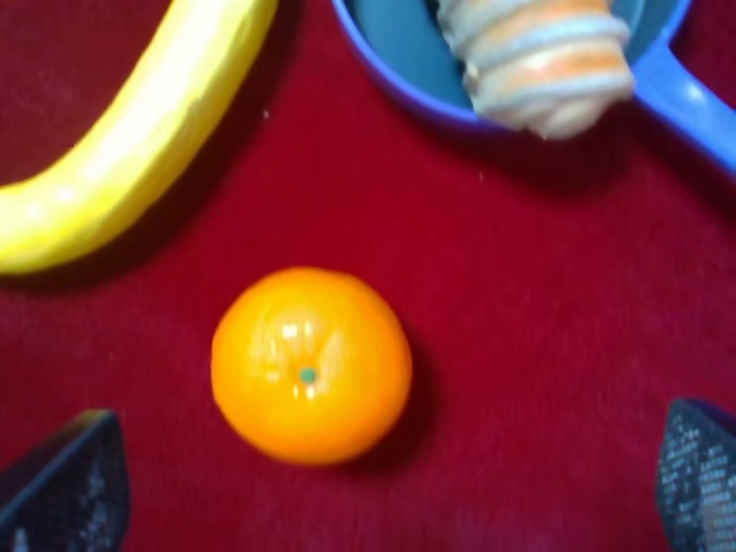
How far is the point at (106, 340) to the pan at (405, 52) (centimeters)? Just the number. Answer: 17.7
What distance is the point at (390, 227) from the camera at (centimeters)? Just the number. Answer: 30.7
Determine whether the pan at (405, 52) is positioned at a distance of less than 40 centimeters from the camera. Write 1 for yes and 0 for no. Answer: 1
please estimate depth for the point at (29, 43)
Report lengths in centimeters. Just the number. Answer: 29.3
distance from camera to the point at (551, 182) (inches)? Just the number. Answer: 12.2
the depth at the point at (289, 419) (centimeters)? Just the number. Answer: 24.0
